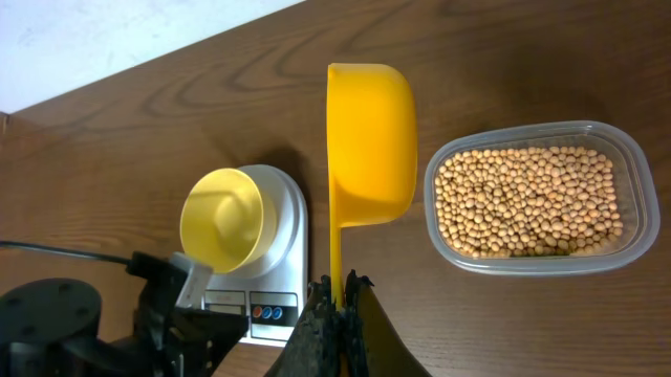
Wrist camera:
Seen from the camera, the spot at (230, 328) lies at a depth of 35.0 centimeters.
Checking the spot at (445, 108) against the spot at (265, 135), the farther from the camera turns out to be the spot at (265, 135).
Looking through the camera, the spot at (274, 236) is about 39.2 centimeters away.
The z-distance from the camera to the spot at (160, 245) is 52.4 centimeters.
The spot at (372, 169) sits 9.8 centimeters from the camera.
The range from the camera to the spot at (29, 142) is 76.2 centimeters.
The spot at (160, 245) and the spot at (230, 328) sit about 24.3 centimeters from each other.
